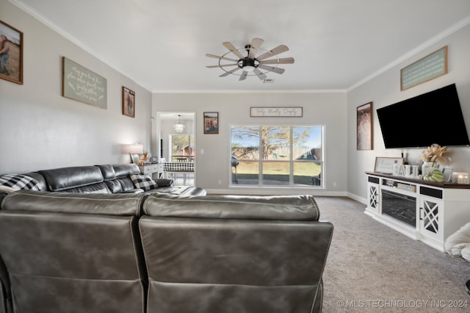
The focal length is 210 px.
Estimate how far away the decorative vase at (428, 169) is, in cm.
286.2
